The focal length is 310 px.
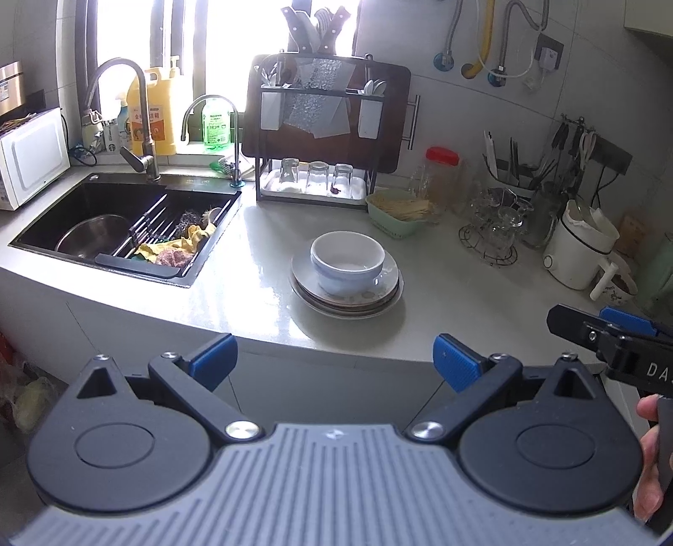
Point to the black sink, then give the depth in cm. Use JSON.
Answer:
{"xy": [126, 219], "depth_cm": 89.9}

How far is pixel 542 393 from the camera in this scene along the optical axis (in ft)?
0.219

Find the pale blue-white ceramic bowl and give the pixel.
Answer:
(347, 263)

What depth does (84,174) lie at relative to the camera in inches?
34.56

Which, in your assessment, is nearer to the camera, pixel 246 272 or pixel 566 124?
pixel 246 272

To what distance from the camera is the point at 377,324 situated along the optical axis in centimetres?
52.0

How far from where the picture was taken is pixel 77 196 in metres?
0.830

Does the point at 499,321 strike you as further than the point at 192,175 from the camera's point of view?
No

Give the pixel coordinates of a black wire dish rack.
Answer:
(315, 91)

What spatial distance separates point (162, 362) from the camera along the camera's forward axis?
0.285 feet

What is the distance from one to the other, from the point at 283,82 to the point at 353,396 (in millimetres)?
677

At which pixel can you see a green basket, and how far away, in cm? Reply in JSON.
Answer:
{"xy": [398, 212], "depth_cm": 71.3}

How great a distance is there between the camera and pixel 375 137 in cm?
69.7

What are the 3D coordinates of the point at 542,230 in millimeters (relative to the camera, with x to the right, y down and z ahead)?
(572, -93, 739)

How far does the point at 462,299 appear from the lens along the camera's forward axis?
0.594 metres

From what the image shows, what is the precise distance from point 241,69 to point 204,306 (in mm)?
781

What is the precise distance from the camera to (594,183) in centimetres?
81.0

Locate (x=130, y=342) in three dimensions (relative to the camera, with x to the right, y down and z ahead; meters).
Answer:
(-0.420, 0.161, 0.535)

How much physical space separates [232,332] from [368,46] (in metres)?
0.755

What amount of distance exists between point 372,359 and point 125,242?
0.643 meters

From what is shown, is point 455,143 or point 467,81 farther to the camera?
point 455,143
